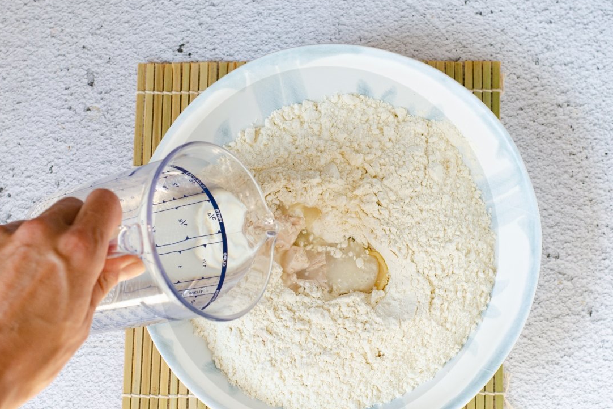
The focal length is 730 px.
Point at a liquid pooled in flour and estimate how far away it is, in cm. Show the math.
Location: (324, 257)
Opposite edges: (278, 232), (383, 286)
Size in the image = sqrt((383 - 278)**2 + (286 - 232)**2) = 118 px
Physical size ~ 7.4 cm
Depth = focal length * physical size / size in the image = 730 * 7.4 / 118 = 45.8 cm
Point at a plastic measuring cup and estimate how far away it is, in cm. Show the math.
Location: (186, 238)
Opposite edges: (105, 330), (246, 169)
Size in the image = sqrt((246 - 105)**2 + (330 - 169)**2) = 214 px
Physical size ~ 11.8 cm
Depth = focal length * physical size / size in the image = 730 * 11.8 / 214 = 40.3 cm
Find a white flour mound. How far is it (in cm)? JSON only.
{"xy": [382, 214], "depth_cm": 44.0}
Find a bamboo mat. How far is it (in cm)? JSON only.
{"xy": [140, 352], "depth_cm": 47.8}
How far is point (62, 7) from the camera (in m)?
0.511
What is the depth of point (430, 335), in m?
0.438
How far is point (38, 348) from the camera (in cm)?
31.6
